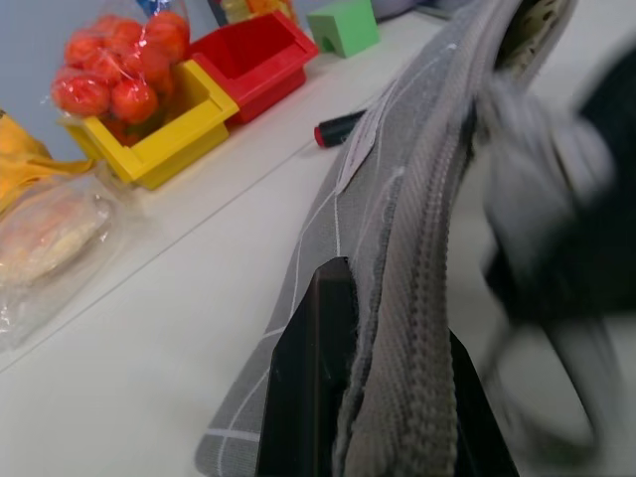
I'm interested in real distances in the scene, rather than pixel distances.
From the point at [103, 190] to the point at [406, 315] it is 307 mm.
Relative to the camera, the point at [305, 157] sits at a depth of 304 mm.
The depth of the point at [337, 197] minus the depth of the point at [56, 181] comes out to -174 mm.
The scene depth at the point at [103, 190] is 304 mm.
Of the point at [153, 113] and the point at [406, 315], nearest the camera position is the point at [406, 315].
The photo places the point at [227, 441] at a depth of 113 mm.
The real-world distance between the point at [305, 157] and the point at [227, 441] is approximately 227 mm.
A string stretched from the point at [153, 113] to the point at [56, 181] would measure 114 mm.
